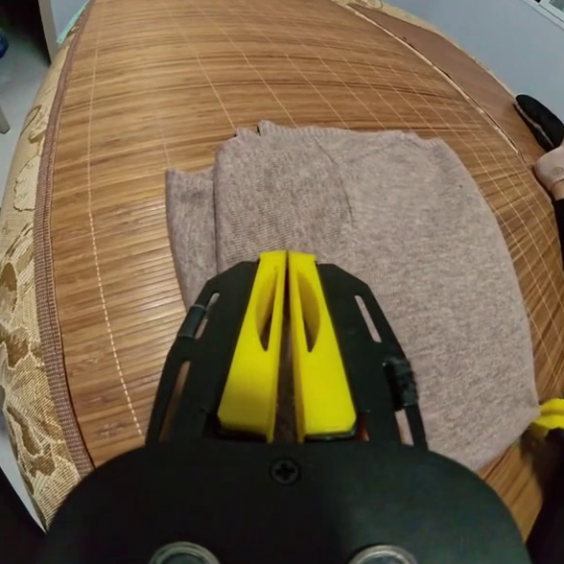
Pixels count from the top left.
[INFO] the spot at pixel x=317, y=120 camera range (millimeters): 285
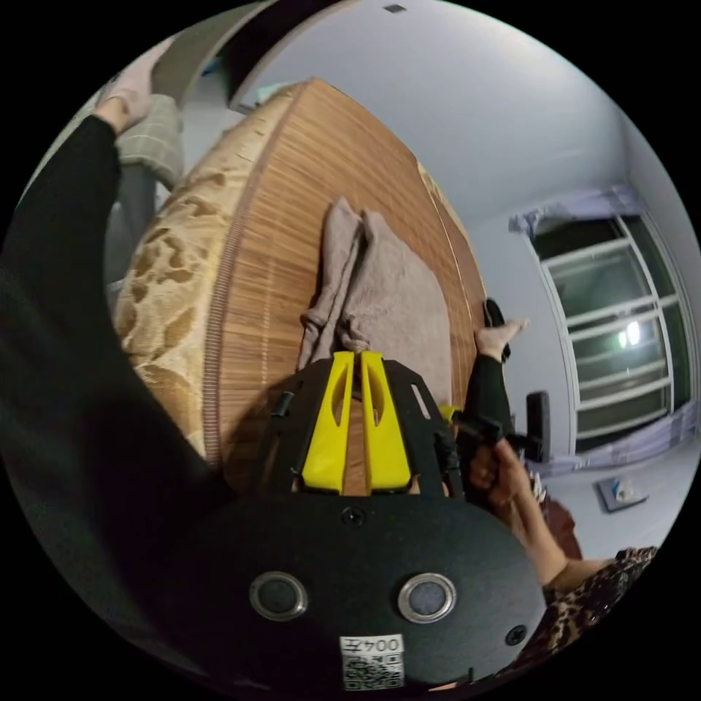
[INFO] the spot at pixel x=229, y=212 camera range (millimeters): 158
